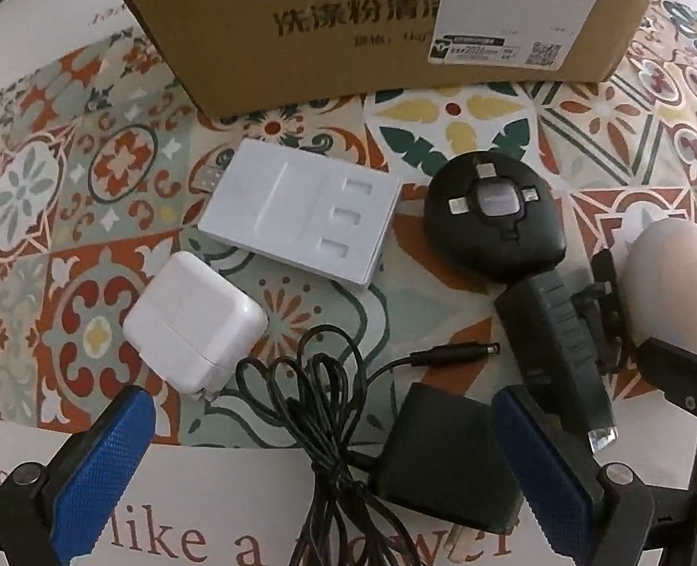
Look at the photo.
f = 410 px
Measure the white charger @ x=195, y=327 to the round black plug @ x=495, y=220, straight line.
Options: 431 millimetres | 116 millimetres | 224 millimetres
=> 116 millimetres
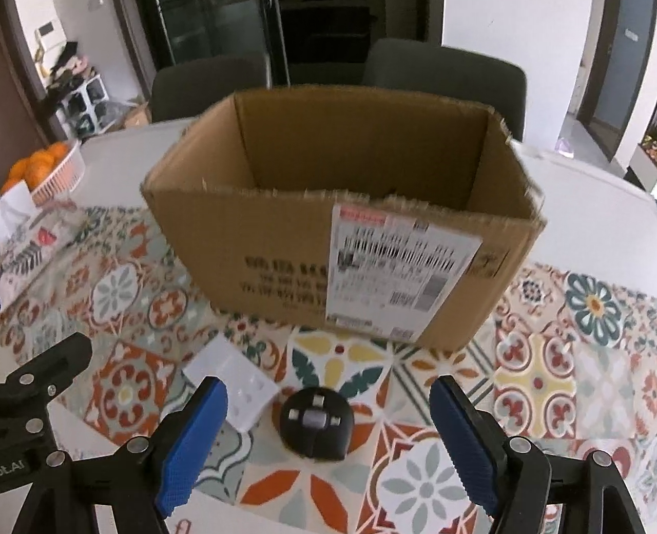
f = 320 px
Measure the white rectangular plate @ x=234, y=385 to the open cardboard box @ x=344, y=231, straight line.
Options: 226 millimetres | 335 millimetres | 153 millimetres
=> 153 millimetres
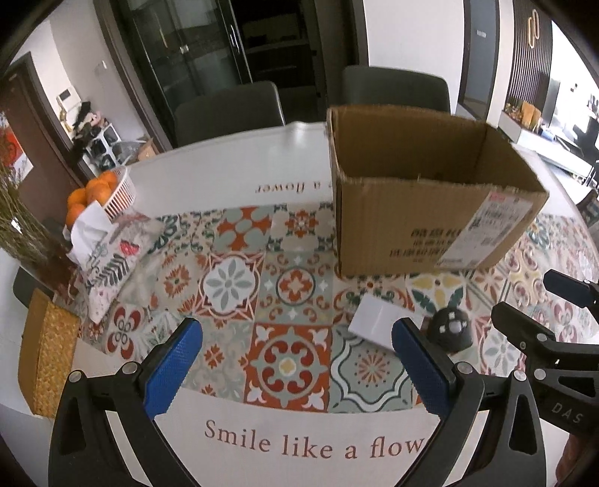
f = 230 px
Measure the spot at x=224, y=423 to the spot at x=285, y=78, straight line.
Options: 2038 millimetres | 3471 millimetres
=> 3471 millimetres
